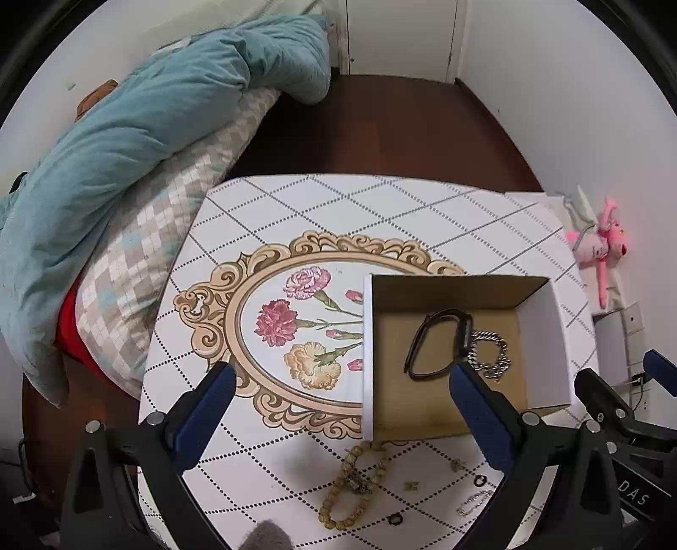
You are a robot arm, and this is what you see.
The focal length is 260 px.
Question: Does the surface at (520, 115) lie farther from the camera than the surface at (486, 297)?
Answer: Yes.

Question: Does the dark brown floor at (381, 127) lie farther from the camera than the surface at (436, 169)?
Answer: Yes.

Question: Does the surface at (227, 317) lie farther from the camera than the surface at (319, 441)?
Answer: Yes.

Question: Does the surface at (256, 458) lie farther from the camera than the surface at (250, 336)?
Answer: No.

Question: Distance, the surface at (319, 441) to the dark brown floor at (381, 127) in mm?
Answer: 1351 mm.

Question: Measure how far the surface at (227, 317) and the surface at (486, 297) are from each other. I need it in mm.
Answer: 262 mm.

